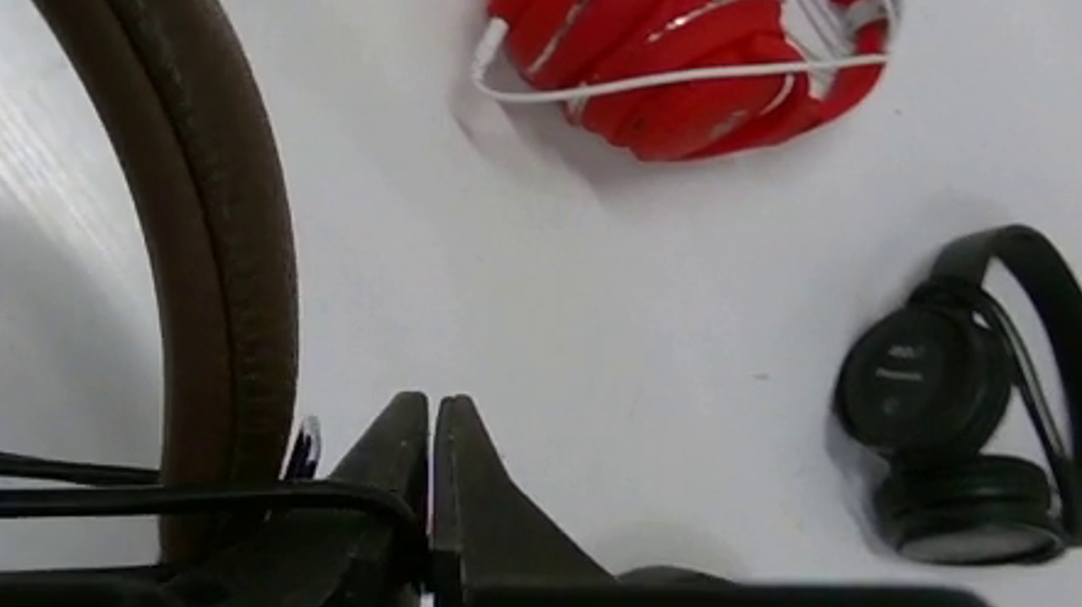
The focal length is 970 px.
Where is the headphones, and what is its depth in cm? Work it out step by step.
Pixel: (924, 390)
Edges: (930, 271), (1037, 560)
Span in pixels = sqrt((1037 - 930)^2 + (560 - 271)^2) = 308 px
Actual span: about 13.1 cm
Depth = focal length * actual span / span in pixels = 970 * 13.1 / 308 = 41.3 cm
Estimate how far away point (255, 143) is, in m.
0.10
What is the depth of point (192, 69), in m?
0.09
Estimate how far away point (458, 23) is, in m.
0.36
